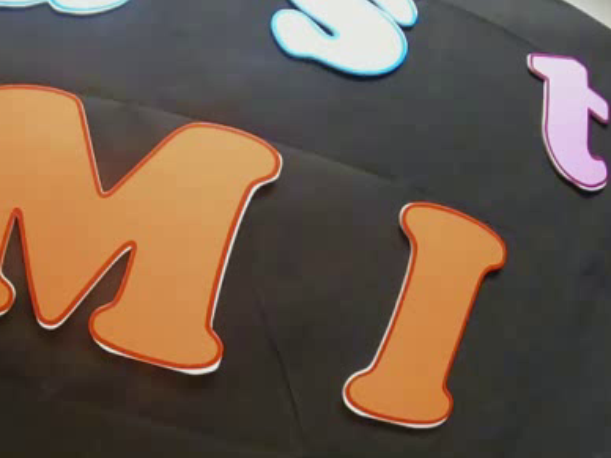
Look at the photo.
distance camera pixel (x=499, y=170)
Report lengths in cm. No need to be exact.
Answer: It's 68 cm away.
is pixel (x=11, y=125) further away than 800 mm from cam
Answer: nope
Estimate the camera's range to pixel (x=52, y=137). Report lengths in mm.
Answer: Looks like 513 mm.
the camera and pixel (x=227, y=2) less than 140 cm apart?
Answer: yep
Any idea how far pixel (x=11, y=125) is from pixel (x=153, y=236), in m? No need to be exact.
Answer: That's roughly 0.23 m.
